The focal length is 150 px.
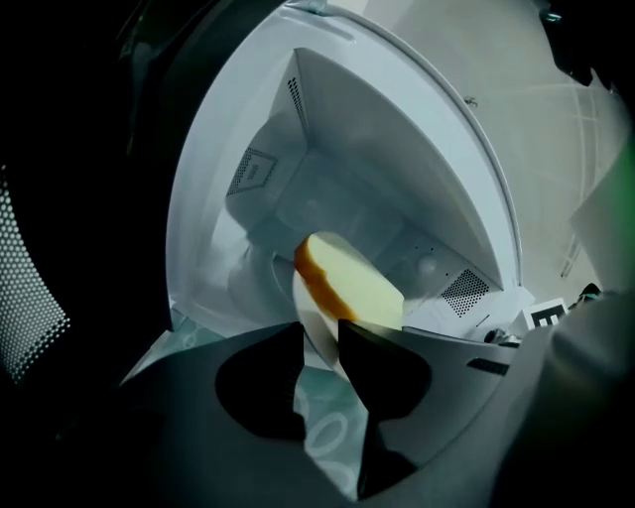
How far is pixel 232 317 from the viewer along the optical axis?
11.2 cm

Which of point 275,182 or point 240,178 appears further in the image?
point 275,182

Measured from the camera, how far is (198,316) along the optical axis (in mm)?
100

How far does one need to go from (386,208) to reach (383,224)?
0.126ft

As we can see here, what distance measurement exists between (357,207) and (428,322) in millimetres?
259

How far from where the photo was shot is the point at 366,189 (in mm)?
298

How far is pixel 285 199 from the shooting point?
308 millimetres

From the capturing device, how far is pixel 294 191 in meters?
0.303

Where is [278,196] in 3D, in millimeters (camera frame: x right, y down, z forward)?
(-82, -111, 296)

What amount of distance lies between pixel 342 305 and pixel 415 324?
178 mm

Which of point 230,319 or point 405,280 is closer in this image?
point 230,319

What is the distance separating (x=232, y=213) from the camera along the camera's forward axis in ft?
0.581

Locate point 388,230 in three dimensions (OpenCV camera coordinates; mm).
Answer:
(170, -48, 341)

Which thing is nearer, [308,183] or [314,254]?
[314,254]

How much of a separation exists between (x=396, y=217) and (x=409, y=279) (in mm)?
151

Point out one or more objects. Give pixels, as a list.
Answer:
- pale yellow bun [348,285]
- teal patterned plate [317,421]

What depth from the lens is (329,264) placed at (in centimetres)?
12.8

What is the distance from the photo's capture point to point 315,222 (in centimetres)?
33.3
